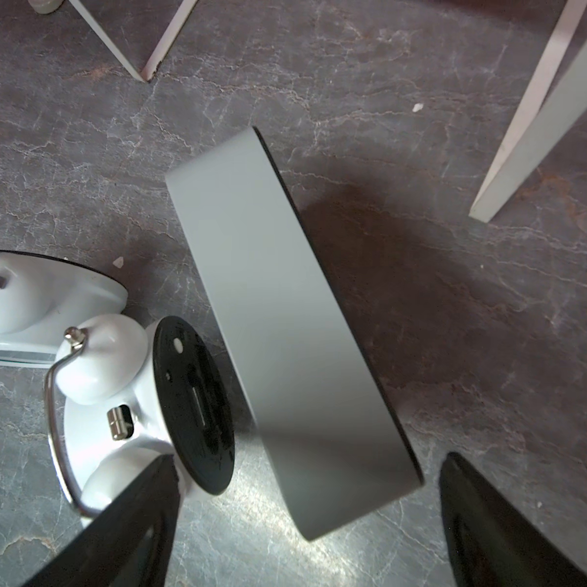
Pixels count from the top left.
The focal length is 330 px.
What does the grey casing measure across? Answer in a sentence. It measures about 1.6 inches.
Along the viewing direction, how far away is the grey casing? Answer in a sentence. The grey casing sits about 4.0 inches away.
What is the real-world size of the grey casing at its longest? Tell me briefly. 5.2 inches.
